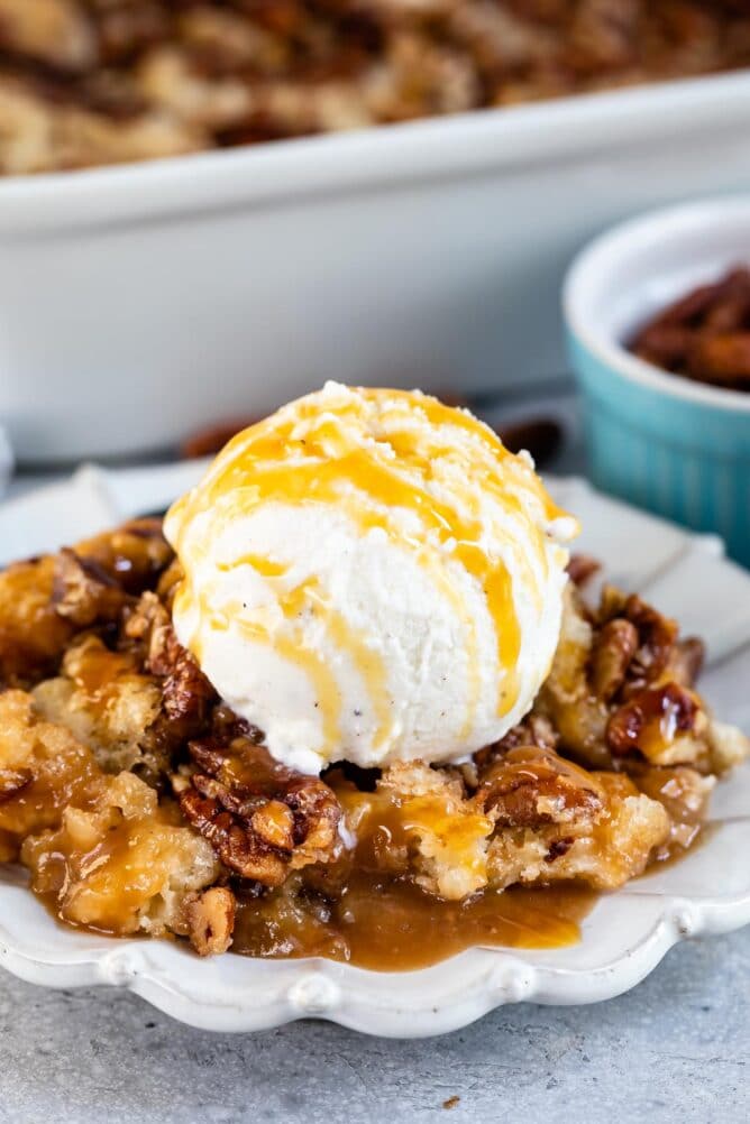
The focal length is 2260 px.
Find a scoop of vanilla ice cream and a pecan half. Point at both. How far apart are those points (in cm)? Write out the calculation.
Scoop of vanilla ice cream: pixel (371, 579), depth ≈ 33.7 cm
Pecan half: pixel (258, 810), depth ≈ 33.6 cm
Offset across the image ≈ 3.8 cm
Depth offset = 33.7 - 33.6 = 0.1 cm
Distance = sqrt(offset across the image^2 + depth offset^2) = sqrt(3.8^2 + 0.1^2) = 3.8 cm
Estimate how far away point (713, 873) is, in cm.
33.8
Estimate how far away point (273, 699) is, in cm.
34.4
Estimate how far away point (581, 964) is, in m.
0.32
